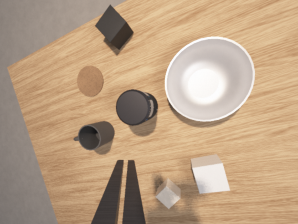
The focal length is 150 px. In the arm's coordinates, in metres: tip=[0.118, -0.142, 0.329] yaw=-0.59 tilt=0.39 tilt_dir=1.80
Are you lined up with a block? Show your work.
Block: at (209, 174)
Spot straight below the gripper: (160, 125)
Gap right in the picture ≈ 0.117 m
Gap up in the picture ≈ -0.092 m
Picture right, in the arm's axes = (cos(yaw), sin(yaw)) = (cos(-0.59), sin(-0.59)) = (0.831, -0.556)
Picture up, in the arm's axes = (-sin(yaw), cos(yaw)) = (0.556, 0.831)
Move = gap right × picture right + gap up × picture up = 0.117 × (0.831, -0.556) + (-0.092) × (0.556, 0.831) = (0.046, -0.142) m
Target = tip + move = (0.118, -0.142) + (0.046, -0.142) = (0.164, -0.284) m
Length of the move = √(0.046² + (-0.142)²) = 0.149 m
Lined up (within 0.02 m)? 0.149 ≥ 0.02, so no
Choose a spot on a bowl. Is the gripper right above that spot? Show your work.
Bowl: at (209, 79)
Spot straight below the gripper: (160, 125)
Gap right in the picture ≈ 0.109 m
Gap up in the picture ≈ 0.115 m
Picture right, in the arm's axes = (cos(yaw), sin(yaw)) = (cos(-0.59), sin(-0.59)) = (0.831, -0.556)
Picture up, in the arm's axes = (-sin(yaw), cos(yaw)) = (0.556, 0.831)
Move = gap right × picture right + gap up × picture up = 0.109 × (0.831, -0.556) + 0.115 × (0.556, 0.831) = (0.155, 0.035) m
Target = tip + move = (0.118, -0.142) + (0.155, 0.035) = (0.273, -0.107) m
Length of the move = √(0.155² + 0.035²) = 0.159 m
Lined up (within 0.02 m)? 0.159 ≥ 0.02, so no
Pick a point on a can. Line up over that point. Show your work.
Can: at (136, 107)
Spot straight below the gripper: (160, 125)
Gap right in the picture ≈ -0.035 m
Gap up in the picture ≈ 0.051 m
Picture right, in the arm's axes = (cos(yaw), sin(yaw)) = (cos(-0.59), sin(-0.59)) = (0.831, -0.556)
Picture up, in the arm's axes = (-sin(yaw), cos(yaw)) = (0.556, 0.831)
Move = gap right × picture right + gap up × picture up = -0.035 × (0.831, -0.556) + 0.051 × (0.556, 0.831) = (-0.001, 0.062) m
Target = tip + move = (0.118, -0.142) + (-0.001, 0.062) = (0.117, -0.080) m
Length of the move = √((-0.001)² + 0.062²) = 0.062 m
Lined up to begin with (within 0.02 m)? 0.062 ≥ 0.02, so no
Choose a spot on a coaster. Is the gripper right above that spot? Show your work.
Coaster: at (90, 81)
Spot straight below the gripper: (160, 125)
Gap right in the picture ≈ -0.205 m
Gap up in the picture ≈ 0.120 m
Picture right, in the arm's axes = (cos(yaw), sin(yaw)) = (cos(-0.59), sin(-0.59)) = (0.831, -0.556)
Picture up, in the arm's axes = (-sin(yaw), cos(yaw)) = (0.556, 0.831)
Move = gap right × picture right + gap up × picture up = -0.205 × (0.831, -0.556) + 0.120 × (0.556, 0.831) = (-0.104, 0.214) m
Target = tip + move = (0.118, -0.142) + (-0.104, 0.214) = (0.014, 0.072) m
Length of the move = √((-0.104)² + 0.214²) = 0.238 m
Lined up (within 0.02 m)? 0.238 ≥ 0.02, so no
